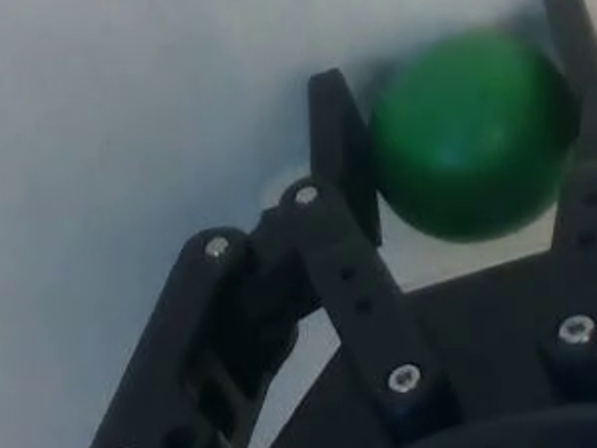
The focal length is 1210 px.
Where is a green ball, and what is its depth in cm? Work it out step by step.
Position in the image: (470, 134)
Edge pixels: (448, 37), (502, 235)
Size in the image = √((502 - 448)² + (235 - 37)²) = 205 px
Physical size ≈ 4.3 cm
Distance from the camera = focal length · physical size / size in the image = 1210 · 4.3 / 205 = 25.4 cm
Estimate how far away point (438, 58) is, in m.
0.251
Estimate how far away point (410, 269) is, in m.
0.303
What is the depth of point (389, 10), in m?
0.258
